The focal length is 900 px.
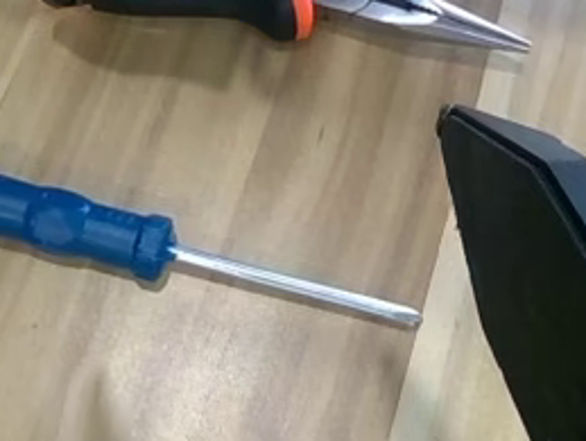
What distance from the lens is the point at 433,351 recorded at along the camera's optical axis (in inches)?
9.76

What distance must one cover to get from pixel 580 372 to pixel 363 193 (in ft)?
0.542

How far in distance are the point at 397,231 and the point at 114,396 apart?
0.294ft

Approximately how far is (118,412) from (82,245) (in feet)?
0.150

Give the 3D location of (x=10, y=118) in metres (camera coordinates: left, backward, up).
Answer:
(0.086, -0.264, 0.031)

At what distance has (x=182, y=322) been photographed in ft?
0.806

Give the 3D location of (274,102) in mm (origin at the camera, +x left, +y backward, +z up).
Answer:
(6, -269, 36)

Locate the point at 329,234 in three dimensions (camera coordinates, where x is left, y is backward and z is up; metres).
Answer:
(-0.009, -0.257, -0.003)

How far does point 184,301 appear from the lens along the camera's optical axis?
248 mm

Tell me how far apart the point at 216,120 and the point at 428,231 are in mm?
69

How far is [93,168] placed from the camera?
0.852ft

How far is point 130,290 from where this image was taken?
0.248 m

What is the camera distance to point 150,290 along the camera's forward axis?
0.814ft

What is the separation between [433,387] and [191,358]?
0.063 meters

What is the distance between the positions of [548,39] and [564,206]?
19.1 cm

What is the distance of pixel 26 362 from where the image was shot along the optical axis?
239mm

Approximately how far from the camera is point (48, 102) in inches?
10.47

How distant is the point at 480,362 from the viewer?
0.248 meters
